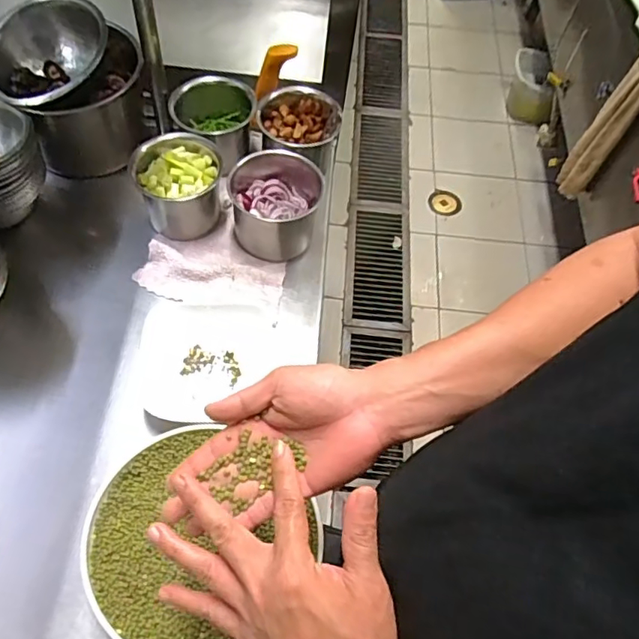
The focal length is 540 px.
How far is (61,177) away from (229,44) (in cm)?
40.3

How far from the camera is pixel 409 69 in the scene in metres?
2.424

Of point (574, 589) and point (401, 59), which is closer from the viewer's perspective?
point (574, 589)

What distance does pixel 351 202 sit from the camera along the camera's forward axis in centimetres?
198.5

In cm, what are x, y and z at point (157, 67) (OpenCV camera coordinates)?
(-22.4, -33.8, 75.2)

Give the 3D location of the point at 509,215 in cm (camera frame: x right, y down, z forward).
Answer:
(65.8, -35.3, 199.8)

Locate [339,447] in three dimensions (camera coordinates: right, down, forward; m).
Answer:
(0.012, 0.090, 0.371)

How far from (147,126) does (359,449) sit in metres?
0.697

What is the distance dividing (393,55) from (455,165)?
2.252 feet

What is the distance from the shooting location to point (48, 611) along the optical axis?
1.596 ft

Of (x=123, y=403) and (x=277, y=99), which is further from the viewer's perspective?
(x=277, y=99)

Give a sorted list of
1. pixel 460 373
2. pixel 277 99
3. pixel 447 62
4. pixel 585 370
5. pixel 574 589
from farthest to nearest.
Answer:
pixel 447 62
pixel 277 99
pixel 460 373
pixel 585 370
pixel 574 589

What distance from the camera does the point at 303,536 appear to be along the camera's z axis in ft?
1.097

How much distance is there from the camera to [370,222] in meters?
1.959

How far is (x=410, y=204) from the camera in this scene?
6.610 ft

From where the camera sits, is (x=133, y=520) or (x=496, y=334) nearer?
(x=496, y=334)

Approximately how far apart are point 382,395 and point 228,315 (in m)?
0.330

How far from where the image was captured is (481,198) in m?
2.044

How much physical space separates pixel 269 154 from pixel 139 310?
26.7 cm

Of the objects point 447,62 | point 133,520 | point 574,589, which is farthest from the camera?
point 447,62

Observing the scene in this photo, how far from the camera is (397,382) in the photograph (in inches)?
15.24

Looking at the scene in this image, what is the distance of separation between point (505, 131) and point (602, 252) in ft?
6.642

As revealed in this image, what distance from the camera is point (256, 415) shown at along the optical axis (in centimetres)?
40.1
